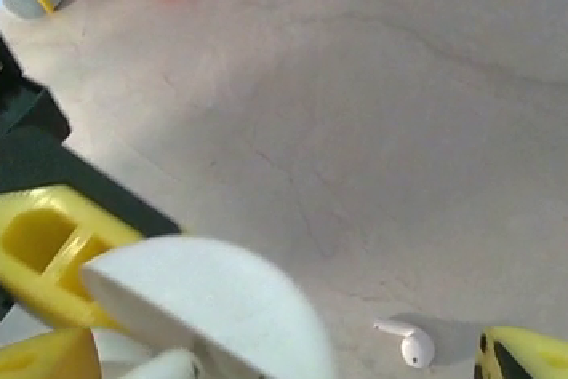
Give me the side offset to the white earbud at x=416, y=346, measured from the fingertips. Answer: Right 0.065 meters.
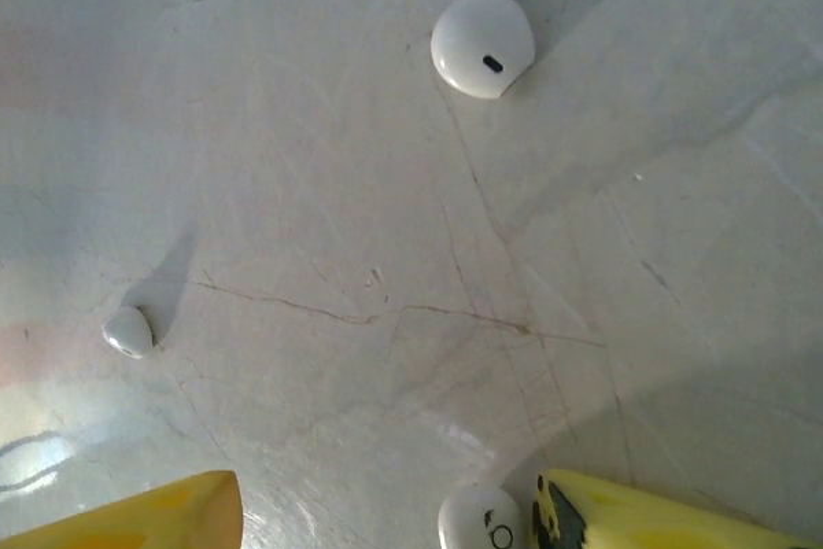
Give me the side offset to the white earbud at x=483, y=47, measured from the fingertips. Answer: Right 0.015 meters.
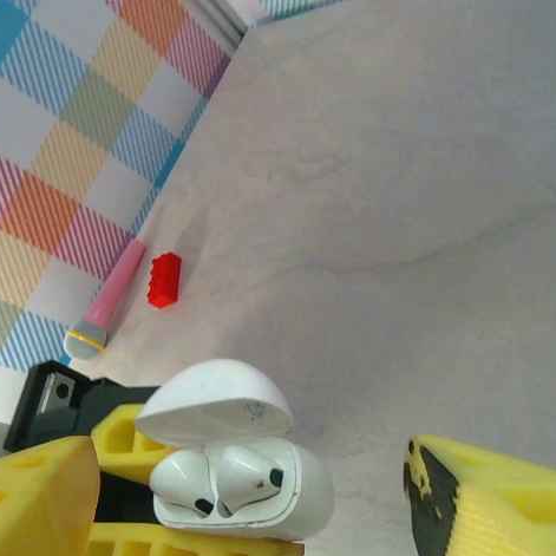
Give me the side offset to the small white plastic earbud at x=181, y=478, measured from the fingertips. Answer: Left 0.017 meters.
